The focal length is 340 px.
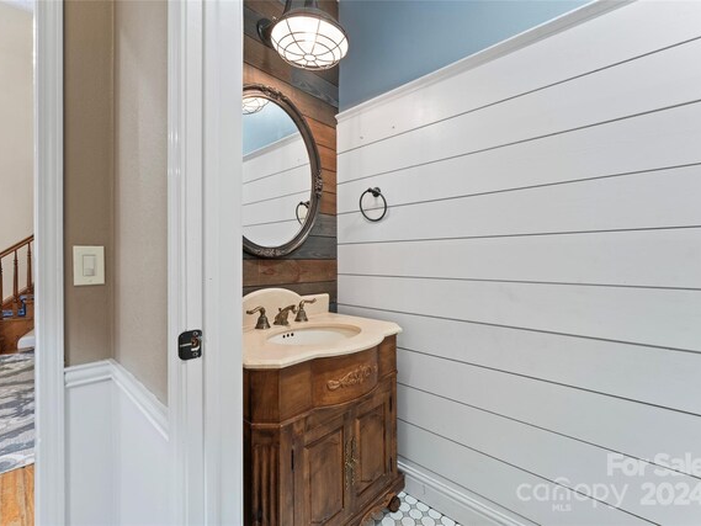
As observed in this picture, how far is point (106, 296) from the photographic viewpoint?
1.02m

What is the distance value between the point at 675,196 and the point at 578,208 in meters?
0.23

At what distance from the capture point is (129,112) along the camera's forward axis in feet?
3.01

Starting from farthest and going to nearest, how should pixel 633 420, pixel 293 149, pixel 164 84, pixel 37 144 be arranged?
1. pixel 293 149
2. pixel 633 420
3. pixel 37 144
4. pixel 164 84

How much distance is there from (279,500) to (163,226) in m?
0.87

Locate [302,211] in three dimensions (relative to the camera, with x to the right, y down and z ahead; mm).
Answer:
(-252, -268, 1763)

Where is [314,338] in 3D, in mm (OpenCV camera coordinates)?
(-168, 348, 1574)

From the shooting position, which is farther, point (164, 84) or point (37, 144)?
point (37, 144)

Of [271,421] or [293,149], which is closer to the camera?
[271,421]

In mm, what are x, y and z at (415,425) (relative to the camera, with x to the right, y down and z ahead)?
(301, 755, 1595)

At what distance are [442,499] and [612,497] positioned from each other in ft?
2.10

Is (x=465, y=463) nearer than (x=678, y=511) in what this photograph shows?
No

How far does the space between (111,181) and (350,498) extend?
1364mm

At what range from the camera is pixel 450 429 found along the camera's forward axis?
1474mm

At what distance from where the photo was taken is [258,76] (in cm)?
157

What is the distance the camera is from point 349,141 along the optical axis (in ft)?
6.10

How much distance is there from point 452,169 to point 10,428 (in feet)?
9.45

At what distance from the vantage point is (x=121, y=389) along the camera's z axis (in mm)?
958

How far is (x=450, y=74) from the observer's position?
1.44 meters

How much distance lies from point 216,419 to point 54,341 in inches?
23.7

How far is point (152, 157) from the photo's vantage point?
2.61 feet

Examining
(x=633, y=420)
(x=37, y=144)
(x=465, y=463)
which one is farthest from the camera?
(x=465, y=463)

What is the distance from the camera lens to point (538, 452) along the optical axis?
124cm
